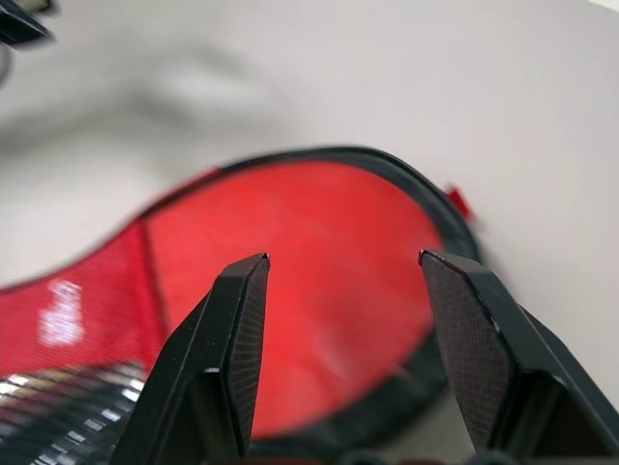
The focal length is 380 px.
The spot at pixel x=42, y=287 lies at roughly 19 centimeters from the camera.
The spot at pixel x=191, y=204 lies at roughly 22 centimeters from the camera.
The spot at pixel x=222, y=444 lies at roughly 7 centimeters from the camera.
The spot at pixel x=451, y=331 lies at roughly 8 centimeters from the camera.
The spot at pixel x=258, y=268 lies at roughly 9 centimeters from the camera.
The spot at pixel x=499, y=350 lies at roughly 6 centimeters from the camera.
